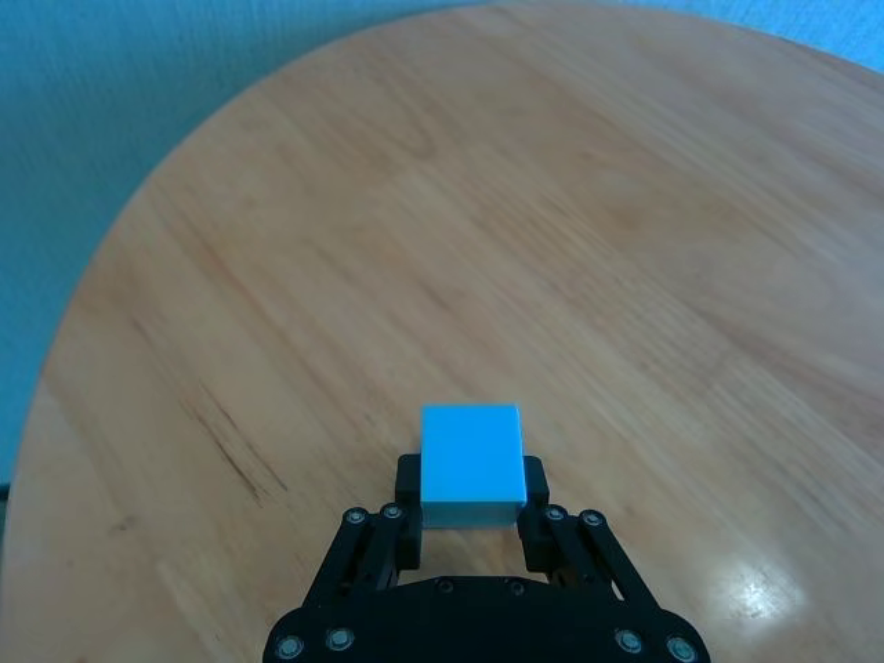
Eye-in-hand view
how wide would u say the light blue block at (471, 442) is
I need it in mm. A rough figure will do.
29 millimeters
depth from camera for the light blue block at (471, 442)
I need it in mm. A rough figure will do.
161 millimeters
